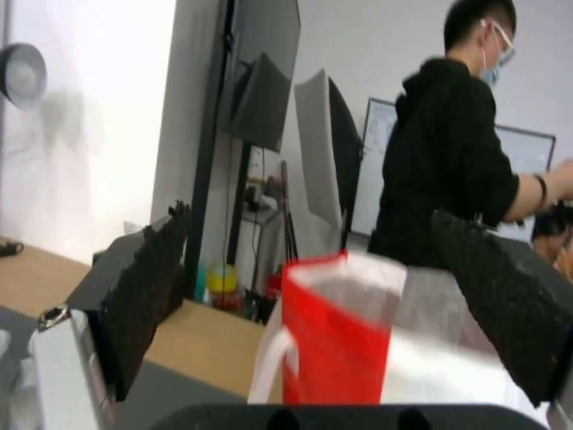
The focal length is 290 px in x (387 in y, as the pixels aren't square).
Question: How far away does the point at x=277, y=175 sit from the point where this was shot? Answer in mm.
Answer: Maybe 2672 mm.

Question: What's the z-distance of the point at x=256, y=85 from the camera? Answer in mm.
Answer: Somewhere near 1139 mm.

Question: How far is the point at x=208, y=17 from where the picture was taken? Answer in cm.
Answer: About 92.6 cm from the camera.

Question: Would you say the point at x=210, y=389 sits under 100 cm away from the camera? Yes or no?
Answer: yes

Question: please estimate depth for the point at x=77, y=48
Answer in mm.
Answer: The depth is 836 mm.

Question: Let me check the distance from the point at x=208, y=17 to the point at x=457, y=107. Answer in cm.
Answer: approx 80.8 cm

